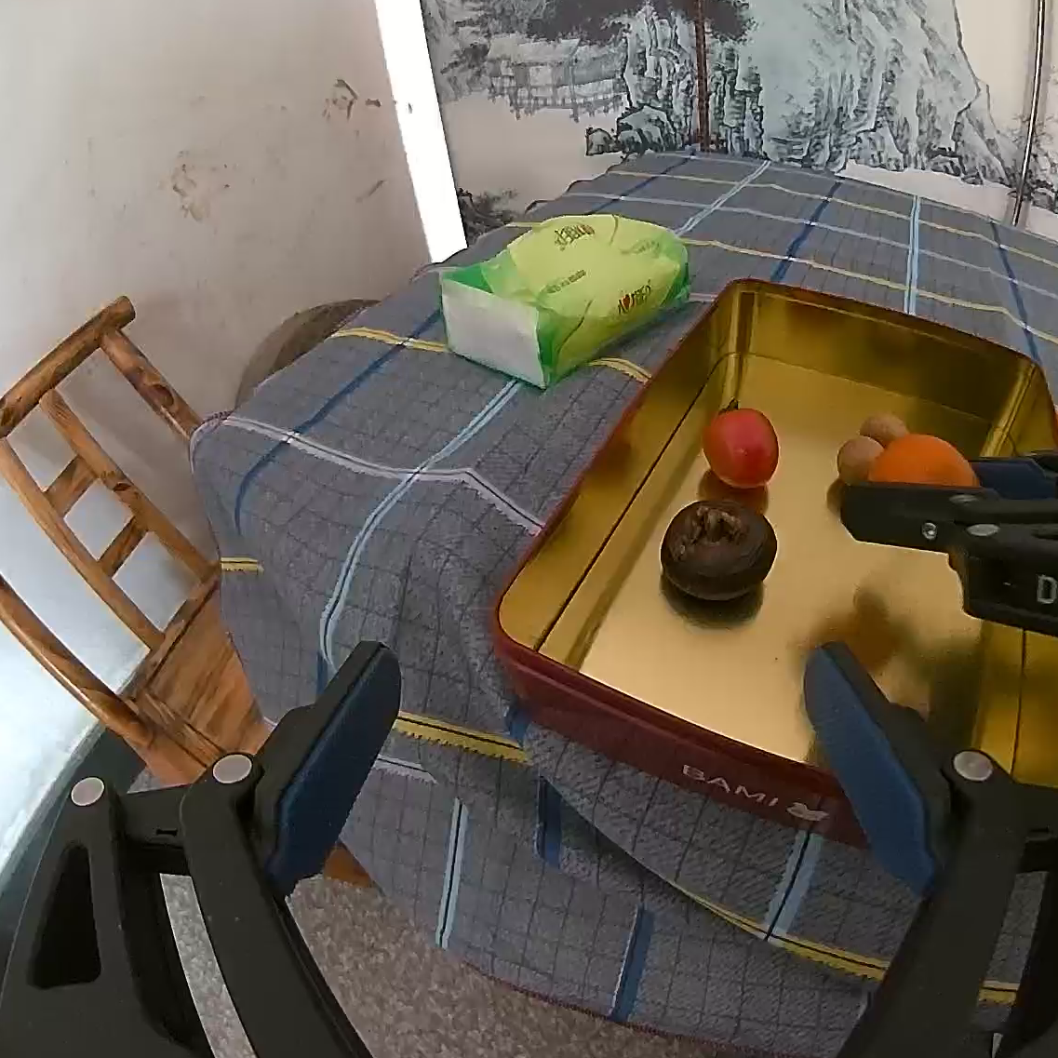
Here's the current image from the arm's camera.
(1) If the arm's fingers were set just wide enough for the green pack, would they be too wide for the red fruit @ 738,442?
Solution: yes
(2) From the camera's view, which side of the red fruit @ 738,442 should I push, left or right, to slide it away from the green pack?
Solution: left
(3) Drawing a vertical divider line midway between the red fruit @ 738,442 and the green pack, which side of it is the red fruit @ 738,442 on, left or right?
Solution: right
